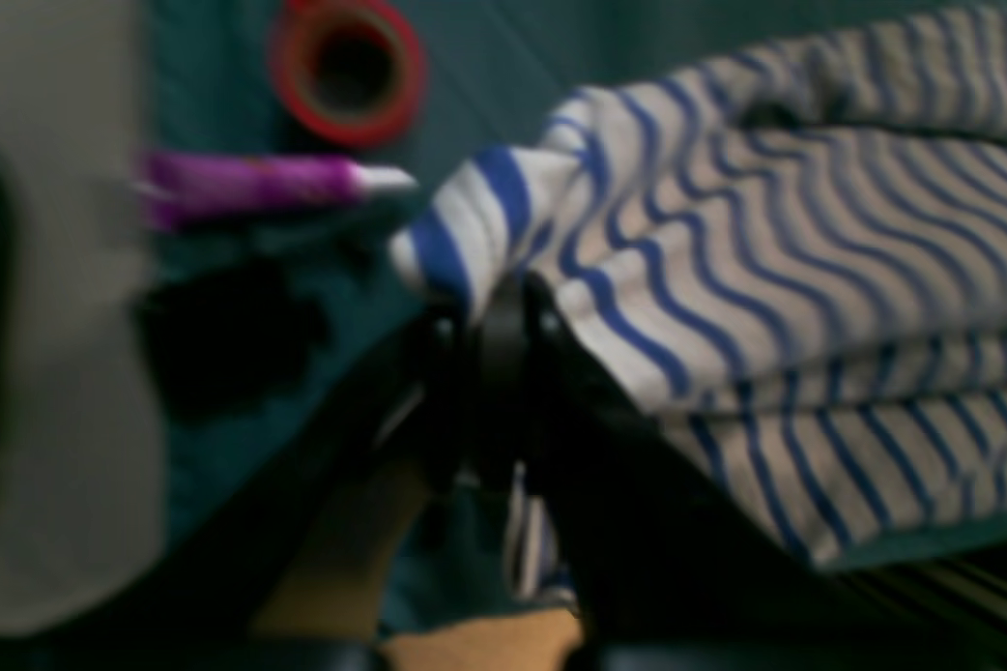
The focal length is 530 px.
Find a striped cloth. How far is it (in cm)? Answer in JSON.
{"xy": [800, 216], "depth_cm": 19.0}
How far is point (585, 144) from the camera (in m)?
0.164
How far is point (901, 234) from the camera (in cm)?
19.6
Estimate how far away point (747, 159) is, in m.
0.191
